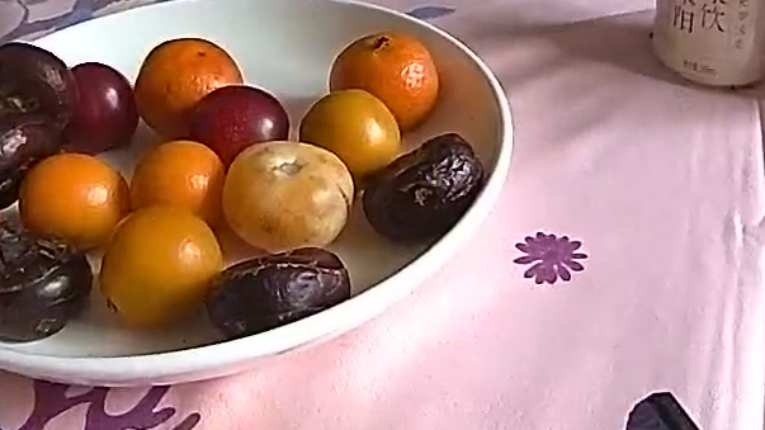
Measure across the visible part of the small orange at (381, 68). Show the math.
True size ~ 4.3 cm
Endpoints: (345, 48), (437, 100)
Size in pixels = sqrt((437 - 345)**2 + (100 - 48)**2) = 106 px
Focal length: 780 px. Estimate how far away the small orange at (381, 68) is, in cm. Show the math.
Distance from the camera = focal length * true size / size in pixels = 780 * 4.3 / 106 = 31.6 cm
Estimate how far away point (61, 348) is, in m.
0.237
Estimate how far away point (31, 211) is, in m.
0.264
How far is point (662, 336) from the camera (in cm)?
23.0
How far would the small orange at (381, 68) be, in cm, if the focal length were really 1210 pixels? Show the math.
Distance from the camera = focal length * true size / size in pixels = 1210 * 4.3 / 106 = 49.1 cm
